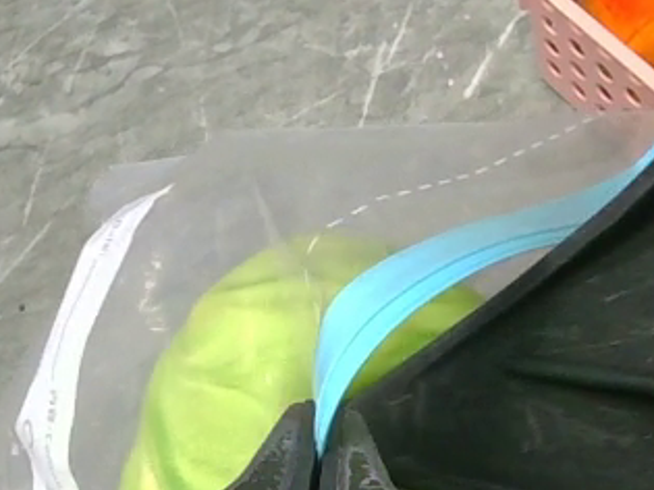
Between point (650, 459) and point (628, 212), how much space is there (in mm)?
38

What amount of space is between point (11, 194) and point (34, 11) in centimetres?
10.6

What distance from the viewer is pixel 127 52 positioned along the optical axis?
463 millimetres

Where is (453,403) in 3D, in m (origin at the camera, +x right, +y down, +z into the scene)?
(0.022, 0.028, 0.153)

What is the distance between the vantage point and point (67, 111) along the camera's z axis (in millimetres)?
459

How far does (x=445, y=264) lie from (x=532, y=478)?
0.040 m

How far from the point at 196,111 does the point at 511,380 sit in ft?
1.043

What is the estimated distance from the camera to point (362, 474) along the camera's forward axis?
0.108 meters

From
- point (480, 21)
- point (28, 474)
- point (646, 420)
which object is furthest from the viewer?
point (480, 21)

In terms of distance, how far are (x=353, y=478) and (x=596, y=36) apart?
0.242 m

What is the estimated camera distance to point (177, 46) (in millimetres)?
457

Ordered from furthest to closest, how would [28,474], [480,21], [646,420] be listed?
[480,21] → [28,474] → [646,420]

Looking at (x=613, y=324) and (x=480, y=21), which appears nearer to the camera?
(x=613, y=324)

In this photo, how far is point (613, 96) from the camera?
0.339 metres

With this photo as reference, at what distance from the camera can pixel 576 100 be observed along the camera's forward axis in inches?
15.01

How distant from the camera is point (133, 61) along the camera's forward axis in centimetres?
46.0

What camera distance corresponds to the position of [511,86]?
0.403m

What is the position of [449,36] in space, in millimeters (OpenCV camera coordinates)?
(57, -96, 421)

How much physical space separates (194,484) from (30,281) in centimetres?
28.7

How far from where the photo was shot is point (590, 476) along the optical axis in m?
0.137

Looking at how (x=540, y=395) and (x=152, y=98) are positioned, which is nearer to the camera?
(x=540, y=395)

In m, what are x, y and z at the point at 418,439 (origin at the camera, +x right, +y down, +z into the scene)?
(0.016, 0.034, 0.155)
